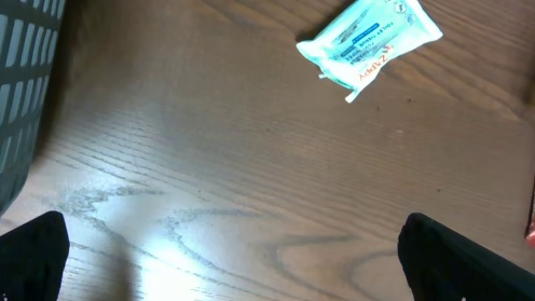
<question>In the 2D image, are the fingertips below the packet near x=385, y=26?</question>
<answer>yes</answer>
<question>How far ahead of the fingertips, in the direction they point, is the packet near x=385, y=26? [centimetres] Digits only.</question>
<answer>27.2</answer>
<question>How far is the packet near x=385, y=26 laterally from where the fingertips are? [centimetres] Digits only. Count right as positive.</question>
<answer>15.2</answer>
